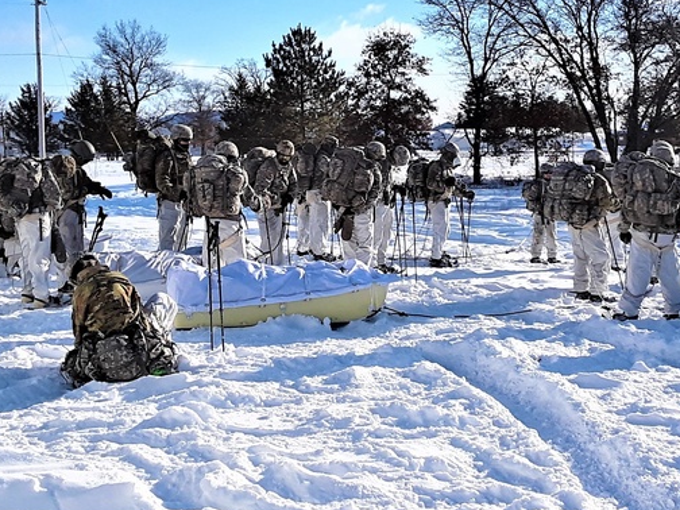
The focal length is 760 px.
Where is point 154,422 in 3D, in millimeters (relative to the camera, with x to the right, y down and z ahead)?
(-1174, 1062, 4988)

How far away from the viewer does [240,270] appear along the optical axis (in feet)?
26.3

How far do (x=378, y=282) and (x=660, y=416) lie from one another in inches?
150

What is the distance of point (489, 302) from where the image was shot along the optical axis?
32.1 ft

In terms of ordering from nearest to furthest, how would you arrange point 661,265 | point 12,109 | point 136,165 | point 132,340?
point 132,340
point 661,265
point 136,165
point 12,109

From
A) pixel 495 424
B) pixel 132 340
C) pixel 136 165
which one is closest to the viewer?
pixel 495 424

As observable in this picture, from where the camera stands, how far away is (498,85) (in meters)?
36.4

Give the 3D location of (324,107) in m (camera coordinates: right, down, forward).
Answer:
(-0.79, -7.84, 40.03)

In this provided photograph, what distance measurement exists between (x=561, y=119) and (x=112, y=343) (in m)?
32.8

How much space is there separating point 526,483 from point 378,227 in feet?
30.2

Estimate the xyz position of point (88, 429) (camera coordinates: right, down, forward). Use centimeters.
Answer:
(-158, 109, 496)

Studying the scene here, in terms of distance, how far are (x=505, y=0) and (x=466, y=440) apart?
34062mm

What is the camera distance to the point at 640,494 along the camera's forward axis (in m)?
4.08

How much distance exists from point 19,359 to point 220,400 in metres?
2.39

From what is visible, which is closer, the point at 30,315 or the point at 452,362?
the point at 452,362

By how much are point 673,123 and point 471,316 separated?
96.1 feet

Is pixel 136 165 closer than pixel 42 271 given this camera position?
No

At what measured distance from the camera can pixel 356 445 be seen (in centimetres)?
470

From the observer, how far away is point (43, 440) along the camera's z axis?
477 centimetres

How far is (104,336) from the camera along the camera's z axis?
19.7 feet

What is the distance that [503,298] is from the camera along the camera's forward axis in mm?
10091

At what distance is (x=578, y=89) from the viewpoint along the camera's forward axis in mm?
35646

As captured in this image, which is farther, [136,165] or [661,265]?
[136,165]
